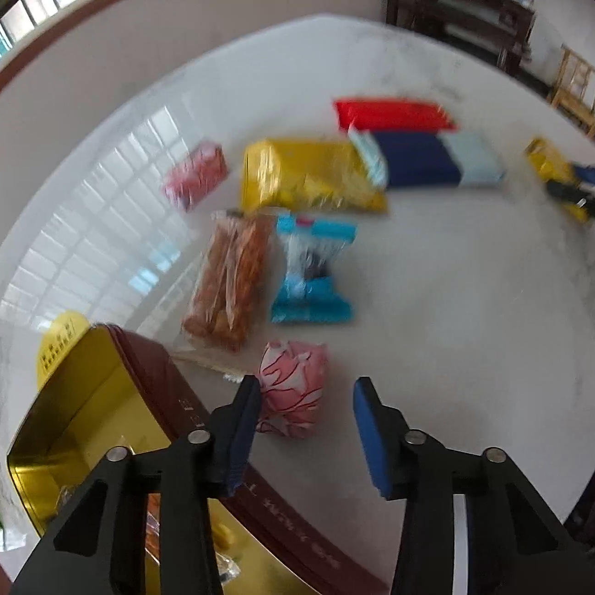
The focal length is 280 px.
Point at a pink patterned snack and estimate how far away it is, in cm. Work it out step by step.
Position in the image: (293, 389)
Edges: (282, 435), (296, 341)
Apparent span = √((296 − 282)² + (435 − 341)²) = 95 px
Real span ≈ 4.6 cm
Depth = focal length × real span ÷ apparent span = 280 × 4.6 ÷ 95 = 13.6 cm
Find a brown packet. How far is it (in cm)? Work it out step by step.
Position in the image: (231, 279)
Edges: (211, 343), (251, 217)
Apparent span = √((251 − 211)² + (343 − 217)²) = 132 px
Real span ≈ 7.8 cm
Depth = focal length × real span ÷ apparent span = 280 × 7.8 ÷ 132 = 16.5 cm
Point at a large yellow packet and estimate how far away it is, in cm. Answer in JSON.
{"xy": [304, 176], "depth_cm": 17.0}
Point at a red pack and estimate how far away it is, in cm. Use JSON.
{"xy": [391, 114], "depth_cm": 19.6}
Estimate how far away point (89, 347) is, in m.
0.122
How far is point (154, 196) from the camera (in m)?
0.207
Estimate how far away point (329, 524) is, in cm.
12.6
